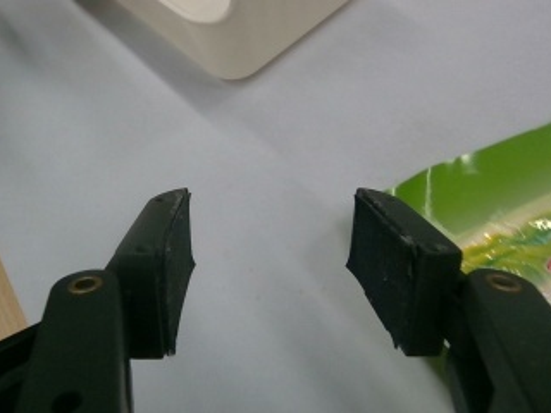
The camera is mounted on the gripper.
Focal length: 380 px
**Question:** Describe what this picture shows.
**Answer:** A black two-fingered gripper is open above a pale surface, with part of a shiny green package on the right and the corner of an off-white plastic object at the top.

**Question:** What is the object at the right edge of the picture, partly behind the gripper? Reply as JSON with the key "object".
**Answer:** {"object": "shiny green plastic package"}

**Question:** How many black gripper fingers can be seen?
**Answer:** There are two black gripper fingers.

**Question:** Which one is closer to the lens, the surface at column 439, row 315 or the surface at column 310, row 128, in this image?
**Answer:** surface at column 439, row 315

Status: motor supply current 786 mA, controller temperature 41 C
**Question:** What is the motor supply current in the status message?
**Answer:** The motor supply current is 786 mA.

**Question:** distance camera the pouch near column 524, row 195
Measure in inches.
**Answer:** 6.6

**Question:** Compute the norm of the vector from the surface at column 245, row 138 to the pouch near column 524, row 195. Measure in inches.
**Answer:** 5.3

